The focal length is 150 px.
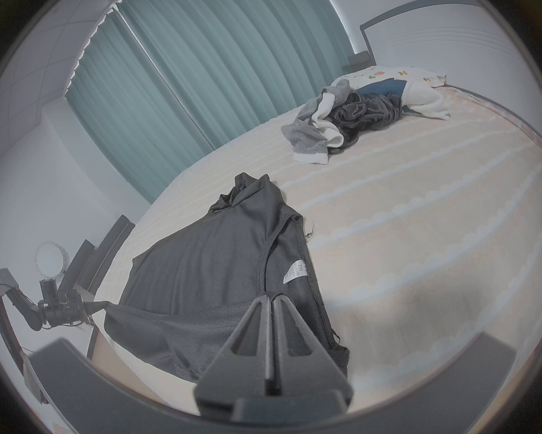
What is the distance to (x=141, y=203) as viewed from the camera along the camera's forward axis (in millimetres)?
2015

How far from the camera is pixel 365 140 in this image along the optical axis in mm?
295

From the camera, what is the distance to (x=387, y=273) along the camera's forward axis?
0.123 metres

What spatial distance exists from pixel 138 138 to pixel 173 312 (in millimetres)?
2258

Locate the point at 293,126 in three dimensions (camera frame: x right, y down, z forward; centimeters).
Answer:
(5.7, -22.9, 35.0)

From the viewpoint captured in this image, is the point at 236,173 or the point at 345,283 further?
the point at 236,173

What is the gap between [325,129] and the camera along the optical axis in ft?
0.961

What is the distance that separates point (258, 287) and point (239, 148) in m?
0.798

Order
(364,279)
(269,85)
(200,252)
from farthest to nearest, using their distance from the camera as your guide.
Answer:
1. (269,85)
2. (200,252)
3. (364,279)

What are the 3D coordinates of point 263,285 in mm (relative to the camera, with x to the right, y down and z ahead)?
(-9, 83, 173)

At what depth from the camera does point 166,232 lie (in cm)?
47.1

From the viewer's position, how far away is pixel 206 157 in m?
1.199

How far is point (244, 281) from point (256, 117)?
1560mm

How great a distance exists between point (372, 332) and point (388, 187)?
190 millimetres

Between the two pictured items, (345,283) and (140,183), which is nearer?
(345,283)

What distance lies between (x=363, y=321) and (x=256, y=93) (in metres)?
1.643

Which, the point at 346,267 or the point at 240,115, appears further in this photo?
the point at 240,115

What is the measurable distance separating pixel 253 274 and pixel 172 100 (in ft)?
6.187

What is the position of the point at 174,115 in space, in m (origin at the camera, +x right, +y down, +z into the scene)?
(-1.027, -1.093, 1.265)

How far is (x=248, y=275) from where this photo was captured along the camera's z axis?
0.195 meters

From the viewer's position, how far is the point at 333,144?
0.299 metres

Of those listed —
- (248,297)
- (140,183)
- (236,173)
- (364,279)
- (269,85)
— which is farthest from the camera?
(140,183)

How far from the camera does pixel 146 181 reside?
1875 mm
